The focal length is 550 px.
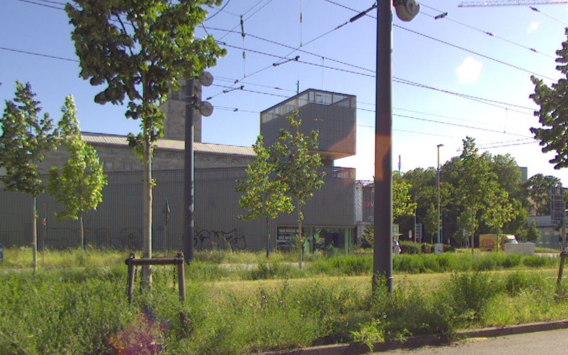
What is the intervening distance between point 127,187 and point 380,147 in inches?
1201

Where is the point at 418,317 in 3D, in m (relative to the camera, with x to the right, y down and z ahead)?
(1.94, 1.96, 7.82)

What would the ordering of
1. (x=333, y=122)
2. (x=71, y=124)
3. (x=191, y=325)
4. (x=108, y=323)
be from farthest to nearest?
(x=333, y=122) → (x=71, y=124) → (x=191, y=325) → (x=108, y=323)

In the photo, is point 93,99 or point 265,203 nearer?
point 93,99

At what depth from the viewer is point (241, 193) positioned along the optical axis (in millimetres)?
35576

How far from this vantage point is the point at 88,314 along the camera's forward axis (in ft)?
19.0

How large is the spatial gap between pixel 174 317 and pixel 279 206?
29.7 meters

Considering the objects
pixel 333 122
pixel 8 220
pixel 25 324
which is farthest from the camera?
pixel 333 122

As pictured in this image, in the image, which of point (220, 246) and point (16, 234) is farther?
point (220, 246)

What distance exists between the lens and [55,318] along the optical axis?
18.8 ft

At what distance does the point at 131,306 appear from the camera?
5801 millimetres

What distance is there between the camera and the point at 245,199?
3576 centimetres

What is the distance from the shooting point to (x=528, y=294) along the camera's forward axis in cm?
1170

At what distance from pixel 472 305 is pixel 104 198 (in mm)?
32542

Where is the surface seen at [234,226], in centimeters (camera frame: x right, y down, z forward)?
(-379, 359, 4175)

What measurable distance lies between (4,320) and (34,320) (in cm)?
28

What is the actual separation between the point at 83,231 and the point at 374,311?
1241 inches

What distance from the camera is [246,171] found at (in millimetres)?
36997

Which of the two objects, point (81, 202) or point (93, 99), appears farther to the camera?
point (81, 202)

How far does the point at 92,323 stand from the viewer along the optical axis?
18.8ft

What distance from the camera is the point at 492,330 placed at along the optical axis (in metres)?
8.08

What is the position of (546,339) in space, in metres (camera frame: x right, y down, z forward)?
(3.71, 2.21, 7.64)

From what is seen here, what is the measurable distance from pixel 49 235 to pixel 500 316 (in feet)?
108
